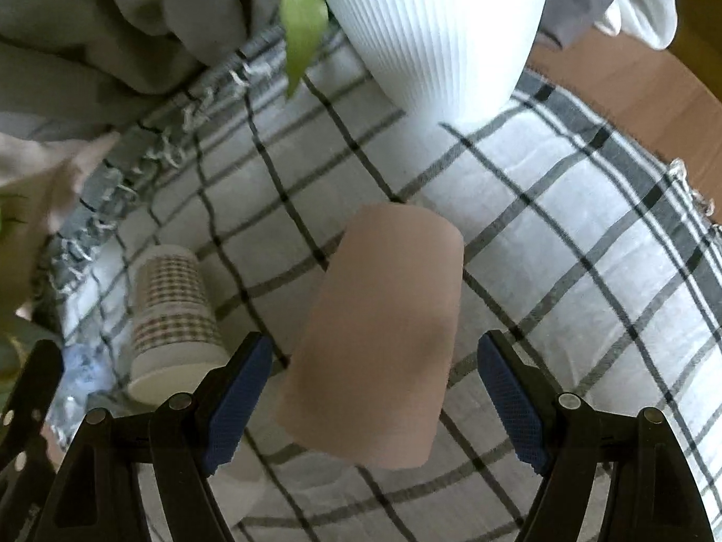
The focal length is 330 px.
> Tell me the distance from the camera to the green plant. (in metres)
0.11
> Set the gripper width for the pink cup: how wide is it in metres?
0.06
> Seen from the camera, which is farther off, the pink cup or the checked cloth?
checked cloth
